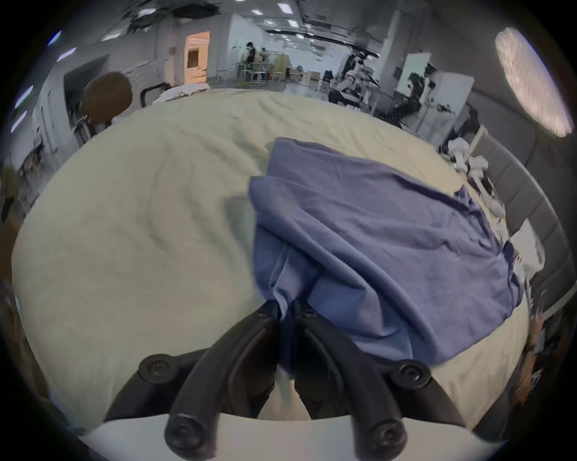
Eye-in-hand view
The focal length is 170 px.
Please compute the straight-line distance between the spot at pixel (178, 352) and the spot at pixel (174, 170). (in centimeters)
20.4 centimeters

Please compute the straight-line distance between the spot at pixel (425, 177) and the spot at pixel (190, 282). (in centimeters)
48.4 centimeters

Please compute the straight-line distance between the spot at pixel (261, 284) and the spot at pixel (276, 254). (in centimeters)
2.5 centimeters

